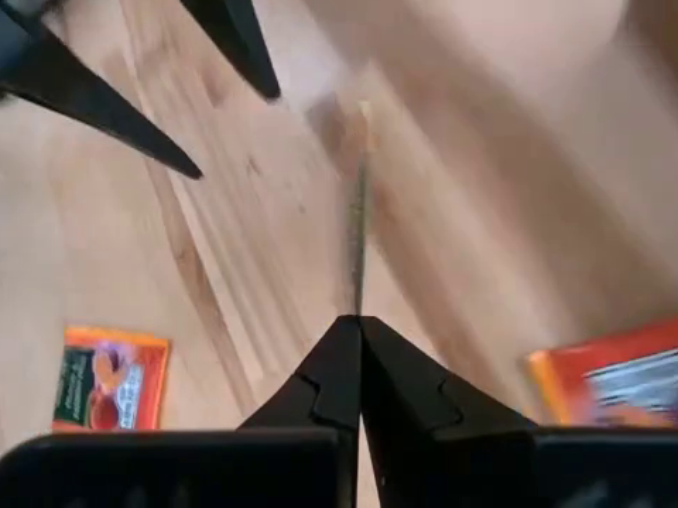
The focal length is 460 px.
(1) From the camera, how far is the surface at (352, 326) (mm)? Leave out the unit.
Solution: 98
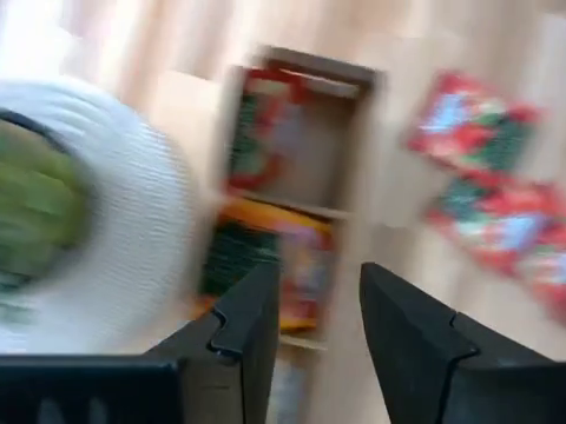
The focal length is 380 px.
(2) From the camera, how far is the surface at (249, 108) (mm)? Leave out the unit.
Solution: 199
